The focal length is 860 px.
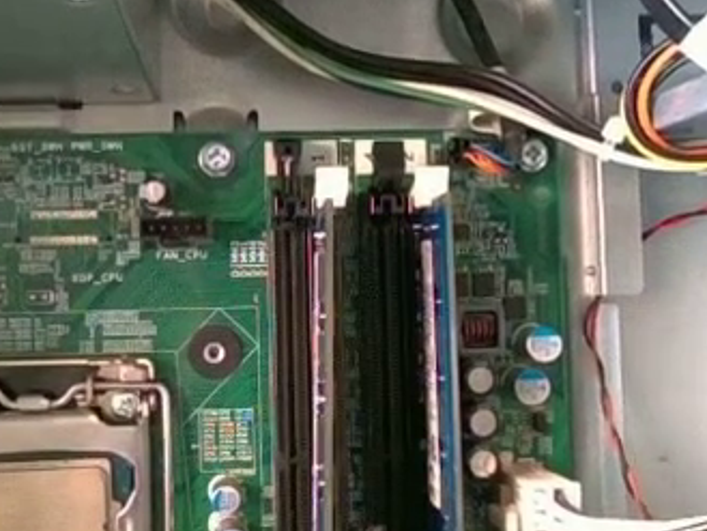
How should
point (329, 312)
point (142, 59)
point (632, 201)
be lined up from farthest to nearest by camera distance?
point (632, 201) > point (329, 312) > point (142, 59)

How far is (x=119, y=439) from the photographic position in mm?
180

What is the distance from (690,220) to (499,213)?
0.054m

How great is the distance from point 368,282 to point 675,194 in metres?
0.085

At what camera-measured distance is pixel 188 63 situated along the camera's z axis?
200mm

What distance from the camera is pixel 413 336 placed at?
184 millimetres

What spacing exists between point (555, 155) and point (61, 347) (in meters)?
0.121

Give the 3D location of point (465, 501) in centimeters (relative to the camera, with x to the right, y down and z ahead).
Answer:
(2.4, 5.1, 18.9)

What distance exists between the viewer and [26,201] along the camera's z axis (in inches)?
7.24

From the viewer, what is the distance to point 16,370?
0.181 meters

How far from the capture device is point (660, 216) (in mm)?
218

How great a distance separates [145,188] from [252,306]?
35 millimetres

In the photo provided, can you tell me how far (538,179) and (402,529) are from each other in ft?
0.278

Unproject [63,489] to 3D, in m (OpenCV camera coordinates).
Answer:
(-0.062, 0.048, 0.178)

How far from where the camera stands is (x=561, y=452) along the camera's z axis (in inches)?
7.67

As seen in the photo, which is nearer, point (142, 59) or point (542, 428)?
point (142, 59)

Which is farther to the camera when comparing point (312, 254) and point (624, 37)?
point (624, 37)

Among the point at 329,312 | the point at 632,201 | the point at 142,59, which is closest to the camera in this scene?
the point at 142,59

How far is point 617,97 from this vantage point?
208 mm

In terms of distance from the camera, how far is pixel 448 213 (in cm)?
16.9

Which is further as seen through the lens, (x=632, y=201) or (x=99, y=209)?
(x=632, y=201)

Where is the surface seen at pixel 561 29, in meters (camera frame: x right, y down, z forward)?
(0.051, -0.058, 0.214)

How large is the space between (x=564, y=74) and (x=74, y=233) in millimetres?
124
